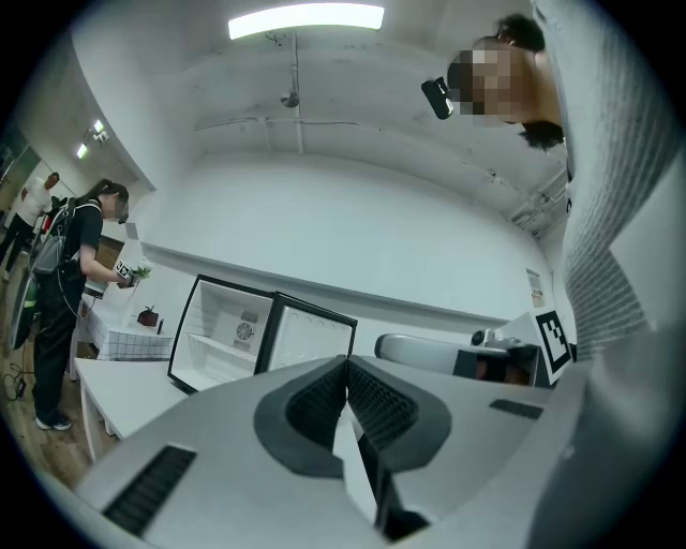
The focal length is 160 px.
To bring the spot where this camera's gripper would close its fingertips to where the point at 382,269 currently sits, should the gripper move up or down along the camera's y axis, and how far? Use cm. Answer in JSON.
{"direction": "up", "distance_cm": 10.0}

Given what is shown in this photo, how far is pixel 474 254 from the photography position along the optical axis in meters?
1.454

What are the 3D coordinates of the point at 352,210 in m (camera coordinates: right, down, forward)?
(0.077, -0.599, 1.428)

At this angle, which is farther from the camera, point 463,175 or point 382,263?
point 463,175

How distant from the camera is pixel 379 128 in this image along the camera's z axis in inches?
50.76

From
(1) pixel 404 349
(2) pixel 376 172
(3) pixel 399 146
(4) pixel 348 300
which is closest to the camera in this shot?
(1) pixel 404 349

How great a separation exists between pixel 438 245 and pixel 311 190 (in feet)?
4.440

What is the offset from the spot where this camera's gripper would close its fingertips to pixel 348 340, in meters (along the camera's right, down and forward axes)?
(0.016, 0.247, 0.607)

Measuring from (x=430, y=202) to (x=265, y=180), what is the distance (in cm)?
182.3

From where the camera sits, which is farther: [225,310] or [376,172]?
[376,172]

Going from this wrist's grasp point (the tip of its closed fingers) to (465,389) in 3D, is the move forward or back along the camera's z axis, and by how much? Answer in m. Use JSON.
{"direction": "back", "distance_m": 0.057}

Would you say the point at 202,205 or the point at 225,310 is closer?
the point at 225,310

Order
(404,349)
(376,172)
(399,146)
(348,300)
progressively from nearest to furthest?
(404,349) → (348,300) → (399,146) → (376,172)

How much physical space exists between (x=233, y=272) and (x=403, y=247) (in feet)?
4.806

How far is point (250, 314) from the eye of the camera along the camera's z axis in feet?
2.358

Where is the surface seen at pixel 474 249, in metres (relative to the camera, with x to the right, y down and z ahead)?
(1.426, -0.288, 1.478)

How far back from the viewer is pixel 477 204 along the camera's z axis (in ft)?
5.858

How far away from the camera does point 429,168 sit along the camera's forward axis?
1.582 metres

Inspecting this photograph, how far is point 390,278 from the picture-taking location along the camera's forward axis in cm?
124.1

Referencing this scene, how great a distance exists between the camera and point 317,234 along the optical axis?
1298 millimetres

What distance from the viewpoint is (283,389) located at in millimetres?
62

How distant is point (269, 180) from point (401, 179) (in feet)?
4.862

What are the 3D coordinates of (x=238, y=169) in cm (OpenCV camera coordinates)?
(-123.3, -124.1, 150.3)

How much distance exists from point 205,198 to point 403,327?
2.298 meters

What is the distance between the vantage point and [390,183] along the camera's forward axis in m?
1.636

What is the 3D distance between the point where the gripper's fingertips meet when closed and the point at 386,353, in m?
0.026

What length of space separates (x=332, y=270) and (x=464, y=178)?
1.971 meters
